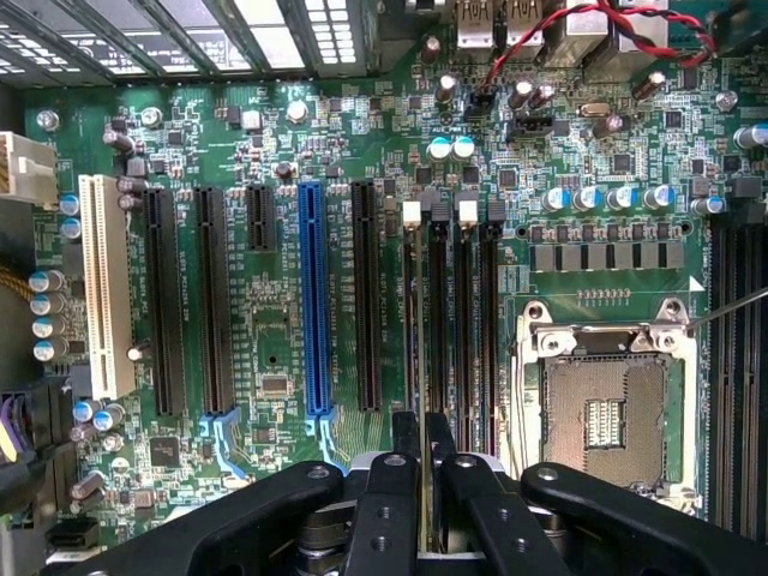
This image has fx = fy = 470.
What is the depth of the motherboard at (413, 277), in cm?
18.9
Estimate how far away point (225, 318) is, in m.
0.192
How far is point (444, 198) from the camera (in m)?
0.190
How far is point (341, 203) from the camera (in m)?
0.191
